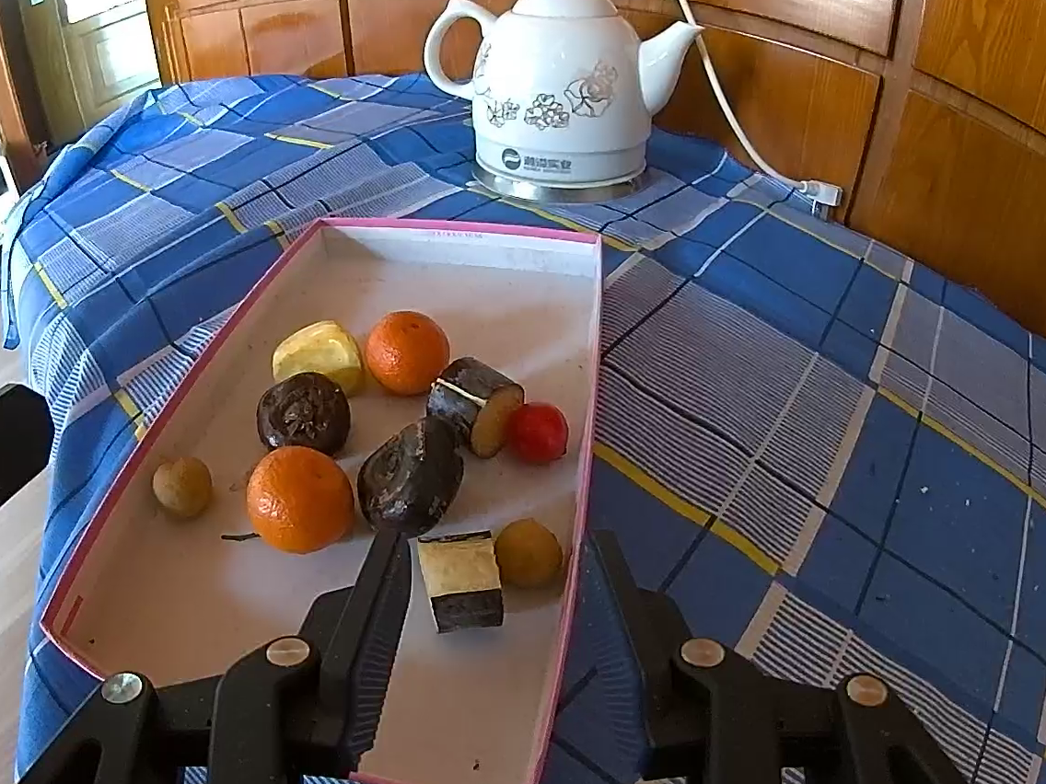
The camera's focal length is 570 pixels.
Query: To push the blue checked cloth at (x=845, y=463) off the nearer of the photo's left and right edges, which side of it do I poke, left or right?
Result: left
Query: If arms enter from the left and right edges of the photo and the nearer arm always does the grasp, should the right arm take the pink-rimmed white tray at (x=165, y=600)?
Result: no
